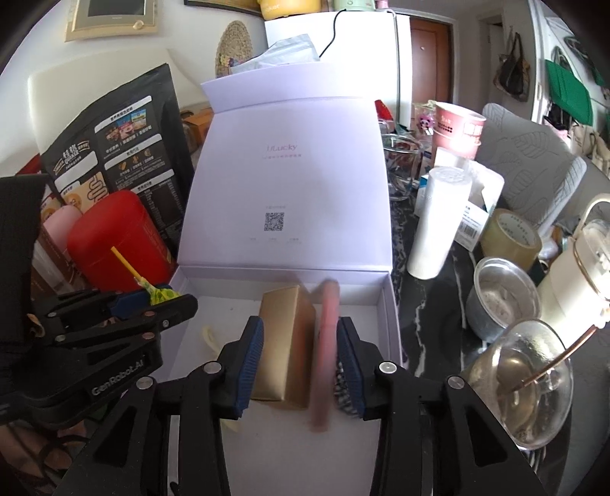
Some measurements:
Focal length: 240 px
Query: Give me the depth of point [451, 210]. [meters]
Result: 0.188 m.
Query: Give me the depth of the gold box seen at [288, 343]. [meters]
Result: 0.175 m.
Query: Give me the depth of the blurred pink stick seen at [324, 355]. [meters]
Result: 0.176 m.
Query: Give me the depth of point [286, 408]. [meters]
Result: 0.168 m.
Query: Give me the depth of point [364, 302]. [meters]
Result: 0.236 m.
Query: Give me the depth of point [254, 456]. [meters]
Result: 0.146 m.
